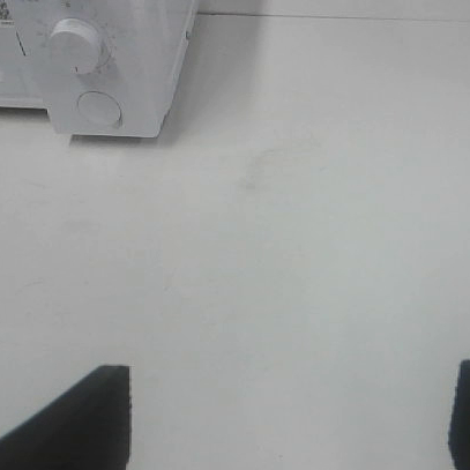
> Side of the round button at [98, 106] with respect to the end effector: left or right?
left
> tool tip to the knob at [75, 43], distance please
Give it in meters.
Approximately 0.384 meters.
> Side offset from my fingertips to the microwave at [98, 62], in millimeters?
It's 142 millimeters to the left.
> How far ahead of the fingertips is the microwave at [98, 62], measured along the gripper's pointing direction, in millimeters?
372 millimeters more.
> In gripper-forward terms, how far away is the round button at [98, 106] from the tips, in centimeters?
The round button at [98, 106]: 39.5 centimeters.
